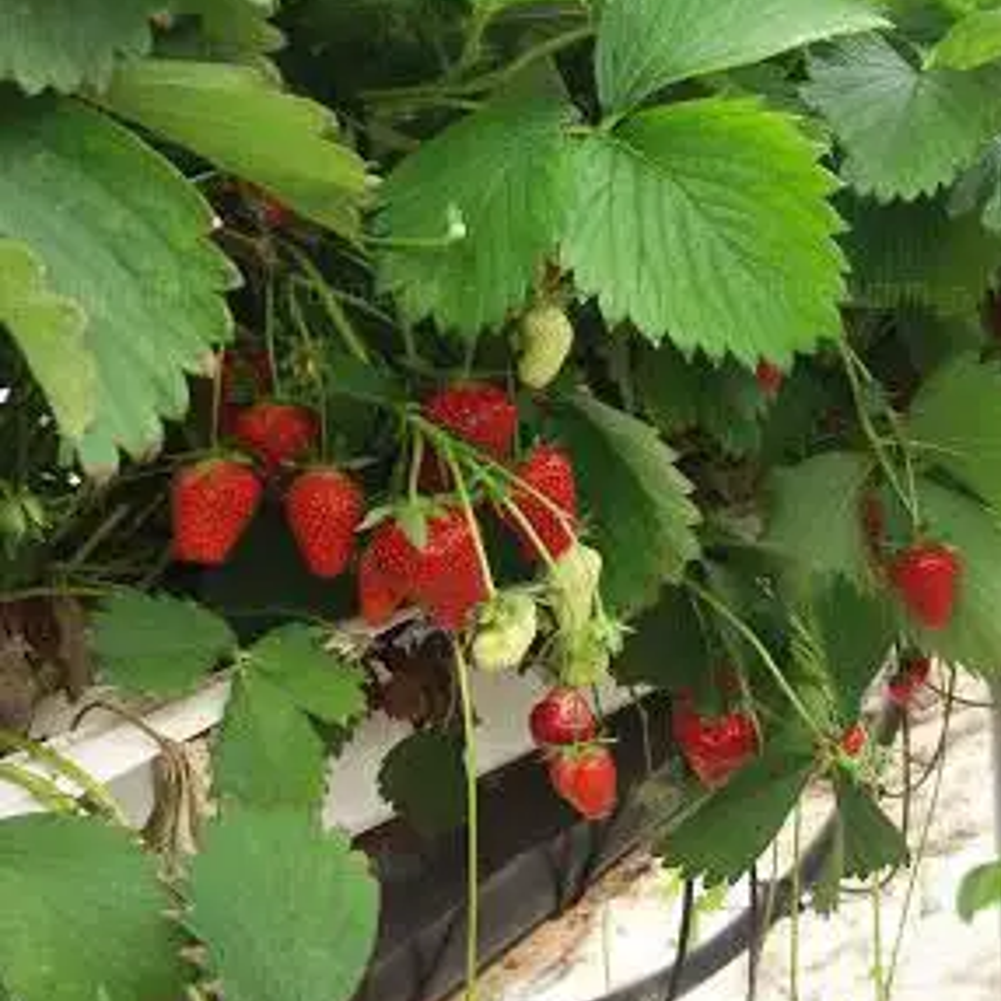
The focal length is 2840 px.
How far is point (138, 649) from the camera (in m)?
0.849
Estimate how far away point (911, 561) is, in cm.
107.3
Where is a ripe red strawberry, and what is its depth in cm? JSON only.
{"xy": [435, 568], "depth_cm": 86.5}
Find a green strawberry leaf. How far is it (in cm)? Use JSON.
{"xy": [712, 19], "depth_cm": 85.9}
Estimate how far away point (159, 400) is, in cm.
70.3
